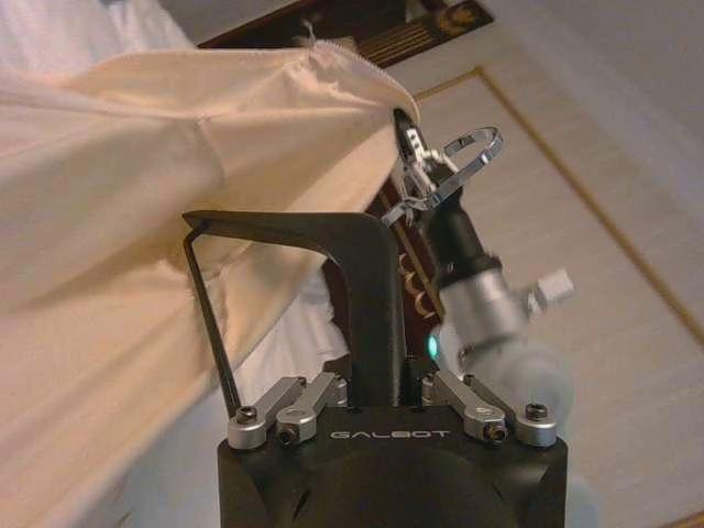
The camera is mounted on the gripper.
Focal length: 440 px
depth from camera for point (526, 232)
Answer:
Around 2.04 m.
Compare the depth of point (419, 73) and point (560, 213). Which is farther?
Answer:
Point (419, 73) is the more distant one.
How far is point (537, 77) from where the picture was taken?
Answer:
Roughly 2.40 m from the viewpoint.
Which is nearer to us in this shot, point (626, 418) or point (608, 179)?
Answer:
The closer one is point (626, 418).
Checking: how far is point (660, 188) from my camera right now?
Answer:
It's roughly 1.97 m from the lens.
